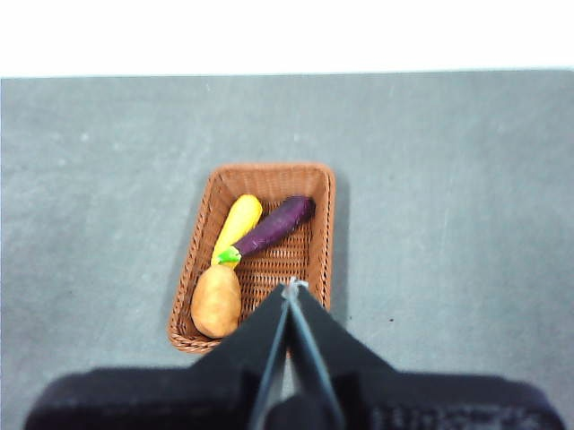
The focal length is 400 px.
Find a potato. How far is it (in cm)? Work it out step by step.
Location: (216, 300)
Opposite edges: (216, 265), (216, 337)
Size in the image = 337 − 265 = 72 px
Actual size ≈ 8.5 cm
Depth = focal length × actual size / size in the image = 400 × 8.5 / 72 = 47.2 cm
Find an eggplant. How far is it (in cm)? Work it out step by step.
Location: (298, 208)
Opposite edges: (259, 223), (274, 243)
Size in the image = √((274 − 259)² + (243 − 223)²) = 25 px
Actual size ≈ 3.3 cm
Depth = focal length × actual size / size in the image = 400 × 3.3 / 25 = 52.8 cm
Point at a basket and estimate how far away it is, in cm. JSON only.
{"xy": [301, 255], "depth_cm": 57.4}
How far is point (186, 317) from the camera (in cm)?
49.5
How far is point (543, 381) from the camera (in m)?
0.47
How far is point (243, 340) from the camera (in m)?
0.09
